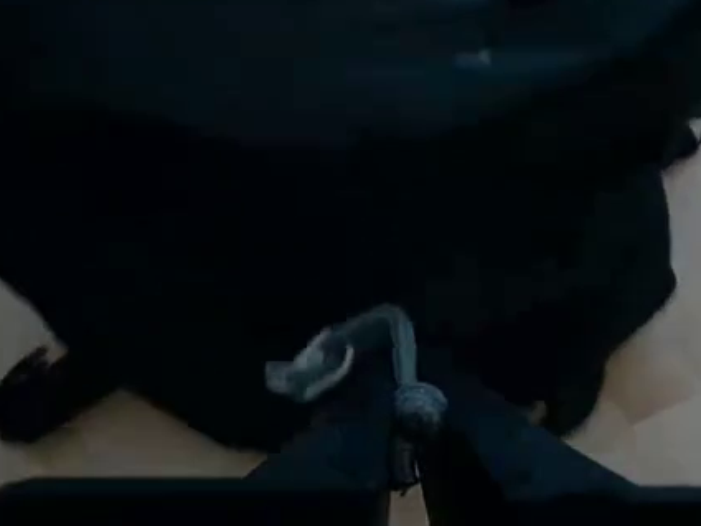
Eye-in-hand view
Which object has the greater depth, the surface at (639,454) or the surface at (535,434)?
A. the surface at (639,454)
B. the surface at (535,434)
A
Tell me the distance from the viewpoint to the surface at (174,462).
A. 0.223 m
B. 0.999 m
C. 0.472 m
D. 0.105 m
A
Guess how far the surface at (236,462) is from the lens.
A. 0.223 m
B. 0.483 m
A
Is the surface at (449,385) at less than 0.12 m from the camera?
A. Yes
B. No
A
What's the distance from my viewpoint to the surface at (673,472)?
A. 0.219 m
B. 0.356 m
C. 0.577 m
A
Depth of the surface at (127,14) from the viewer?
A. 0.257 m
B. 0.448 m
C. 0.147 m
C
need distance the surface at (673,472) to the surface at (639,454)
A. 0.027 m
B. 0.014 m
B
